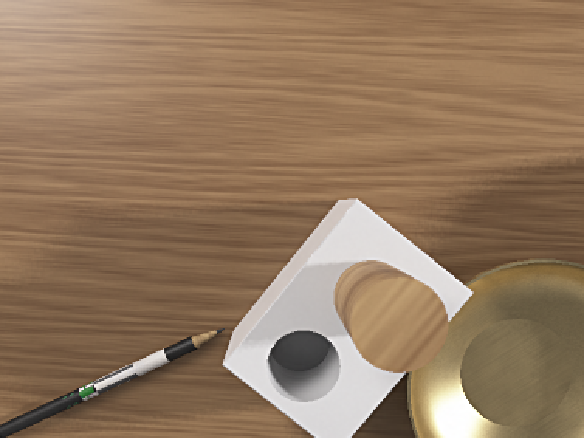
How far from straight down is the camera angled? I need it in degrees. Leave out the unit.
2

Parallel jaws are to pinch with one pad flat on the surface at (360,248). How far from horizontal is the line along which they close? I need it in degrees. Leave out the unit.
90

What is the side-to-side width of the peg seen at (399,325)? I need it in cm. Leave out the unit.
2.9

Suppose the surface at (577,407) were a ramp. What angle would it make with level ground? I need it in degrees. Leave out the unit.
22

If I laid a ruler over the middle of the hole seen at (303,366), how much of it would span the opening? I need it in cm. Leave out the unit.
2.9

